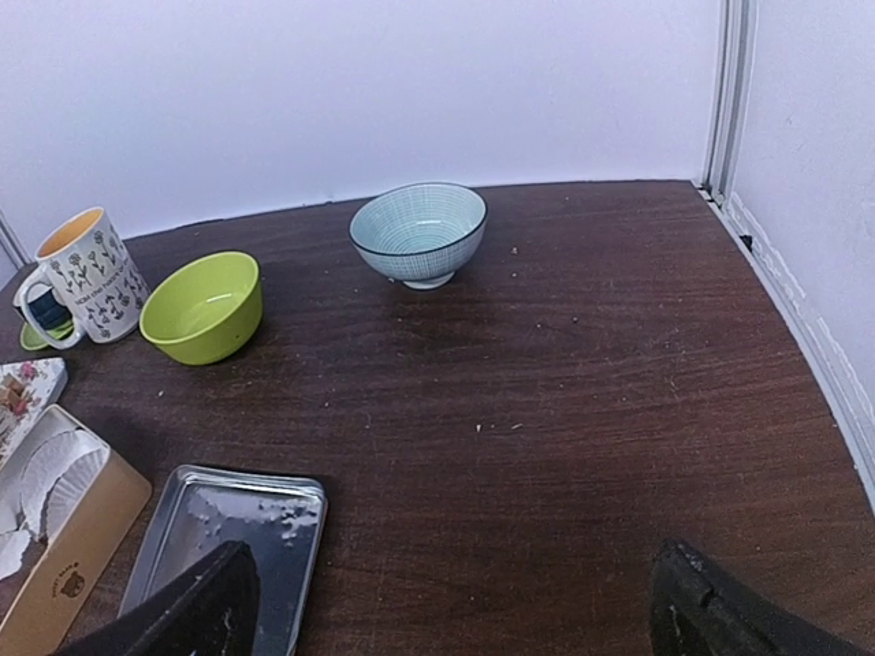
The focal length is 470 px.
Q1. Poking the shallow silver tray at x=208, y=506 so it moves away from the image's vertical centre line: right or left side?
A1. Right

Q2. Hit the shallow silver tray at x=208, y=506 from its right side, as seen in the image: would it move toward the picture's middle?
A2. No

